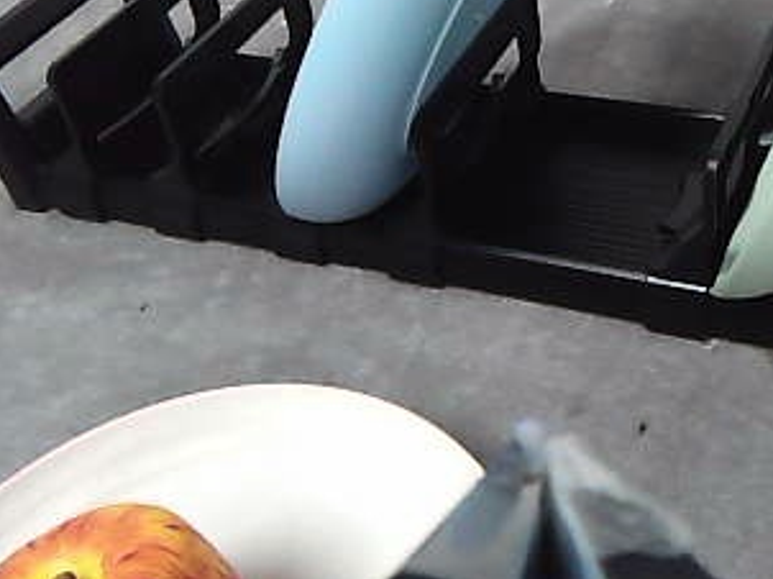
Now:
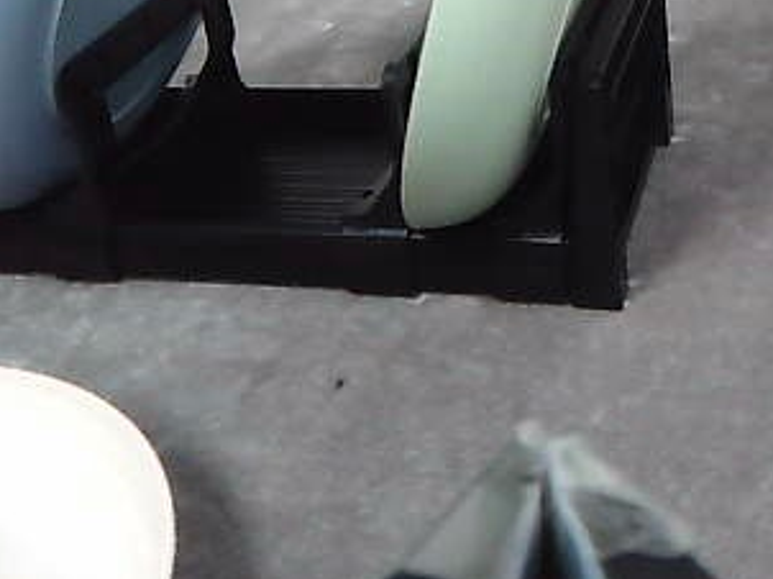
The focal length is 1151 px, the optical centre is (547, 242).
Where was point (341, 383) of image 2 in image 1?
[643, 427]
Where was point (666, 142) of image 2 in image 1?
out of view
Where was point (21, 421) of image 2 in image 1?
[389, 447]
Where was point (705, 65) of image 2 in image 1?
out of view
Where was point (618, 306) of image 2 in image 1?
out of view
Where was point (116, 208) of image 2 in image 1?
[444, 226]
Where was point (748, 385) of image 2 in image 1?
out of view
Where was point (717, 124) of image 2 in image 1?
out of view
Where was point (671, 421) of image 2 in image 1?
out of view
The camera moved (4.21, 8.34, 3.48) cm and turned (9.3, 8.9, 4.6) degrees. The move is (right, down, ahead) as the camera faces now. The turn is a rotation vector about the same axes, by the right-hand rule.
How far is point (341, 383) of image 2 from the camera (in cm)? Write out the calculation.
Same point in image 1: (643, 427)
Lens distortion: small
With the camera's turn undone = (643, 427) rotated by (-9.3, -8.9, -4.6) degrees = (487, 624)
Parallax in y = 624 - 383 = 241 px
Pixels from centre = 624 - 242 = 382 px
Depth = (focal length * move down - pixels from centre * move ahead) / parallax = (1151 * 8.34 - 382 * 3.48) / 241 = (9599.34 - 1329.36) / 241 = 8269.98 / 241 = 34.3 cm
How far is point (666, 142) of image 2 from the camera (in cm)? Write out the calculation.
Same point in image 1: out of view, so can't triangulate
Depth by eye ≈ 44.1 cm
